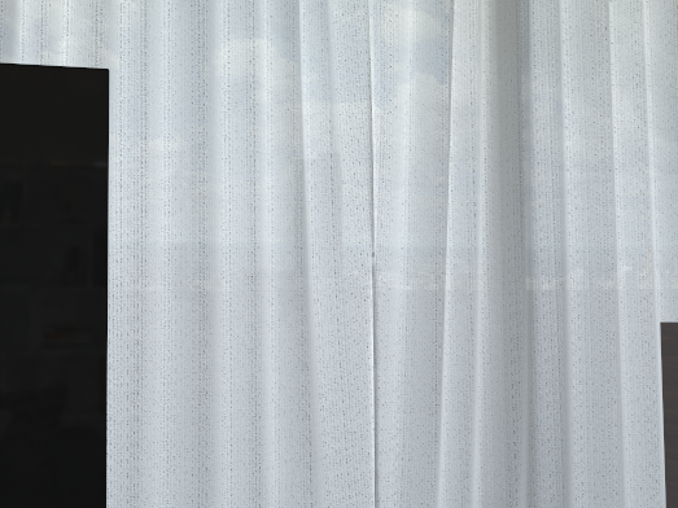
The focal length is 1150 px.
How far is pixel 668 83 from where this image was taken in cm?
317

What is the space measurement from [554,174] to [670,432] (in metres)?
0.97

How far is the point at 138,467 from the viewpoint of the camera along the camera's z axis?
2685 millimetres

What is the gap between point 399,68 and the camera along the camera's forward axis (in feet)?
9.69

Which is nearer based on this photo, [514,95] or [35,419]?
[35,419]

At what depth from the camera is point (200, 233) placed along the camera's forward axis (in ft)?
8.96

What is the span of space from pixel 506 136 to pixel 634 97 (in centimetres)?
42

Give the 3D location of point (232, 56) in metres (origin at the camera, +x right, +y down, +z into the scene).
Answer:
(-0.27, -0.49, 2.85)

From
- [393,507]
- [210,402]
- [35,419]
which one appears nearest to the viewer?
[35,419]

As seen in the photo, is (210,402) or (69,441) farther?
(210,402)

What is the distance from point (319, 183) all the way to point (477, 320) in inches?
21.9

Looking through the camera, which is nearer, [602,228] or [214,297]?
[214,297]

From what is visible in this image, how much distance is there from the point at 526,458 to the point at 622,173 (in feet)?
2.72

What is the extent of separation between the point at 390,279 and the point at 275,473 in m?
0.56

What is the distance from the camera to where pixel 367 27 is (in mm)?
2924

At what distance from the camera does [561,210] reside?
3059mm

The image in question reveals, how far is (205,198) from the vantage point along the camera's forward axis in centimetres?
274

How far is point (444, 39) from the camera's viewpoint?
293cm

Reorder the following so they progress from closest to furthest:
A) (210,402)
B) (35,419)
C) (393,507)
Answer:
(35,419)
(210,402)
(393,507)

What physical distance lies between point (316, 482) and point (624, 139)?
1.27 m

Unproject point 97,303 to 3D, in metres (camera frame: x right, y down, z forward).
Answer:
(-0.29, 0.06, 1.39)

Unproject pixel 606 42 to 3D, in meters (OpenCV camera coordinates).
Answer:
(0.72, -0.57, 3.09)

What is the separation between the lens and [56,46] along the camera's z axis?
8.92 ft
